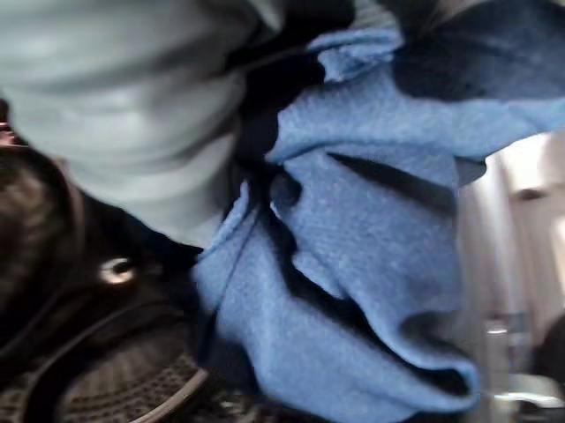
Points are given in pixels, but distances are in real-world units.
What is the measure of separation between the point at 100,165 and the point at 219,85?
0.04 m

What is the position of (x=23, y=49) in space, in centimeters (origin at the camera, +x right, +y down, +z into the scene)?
(-5.2, -3.7, 5.8)

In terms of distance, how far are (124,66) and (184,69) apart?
13 mm

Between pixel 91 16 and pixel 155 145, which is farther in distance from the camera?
pixel 155 145

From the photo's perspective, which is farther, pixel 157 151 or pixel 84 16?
pixel 157 151

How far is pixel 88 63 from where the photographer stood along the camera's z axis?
0.06 metres

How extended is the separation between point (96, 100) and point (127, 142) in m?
0.01

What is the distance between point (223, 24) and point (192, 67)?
0.041 feet

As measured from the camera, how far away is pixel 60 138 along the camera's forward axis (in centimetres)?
7.6

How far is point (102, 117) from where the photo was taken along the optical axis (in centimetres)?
7.1

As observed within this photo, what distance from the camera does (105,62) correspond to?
0.198ft

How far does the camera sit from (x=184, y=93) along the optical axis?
0.237ft

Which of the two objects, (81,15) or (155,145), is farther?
(155,145)

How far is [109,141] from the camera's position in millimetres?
74

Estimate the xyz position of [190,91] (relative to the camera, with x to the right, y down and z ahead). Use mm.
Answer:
(-21, -35, 73)

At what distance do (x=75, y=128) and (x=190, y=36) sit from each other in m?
0.04

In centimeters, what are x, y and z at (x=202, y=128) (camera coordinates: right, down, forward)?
(-1.9, -2.7, 7.8)

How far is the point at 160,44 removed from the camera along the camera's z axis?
0.06 meters

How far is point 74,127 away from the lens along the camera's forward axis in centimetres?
7.4

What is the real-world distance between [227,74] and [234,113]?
1.0cm

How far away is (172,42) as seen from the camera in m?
0.06
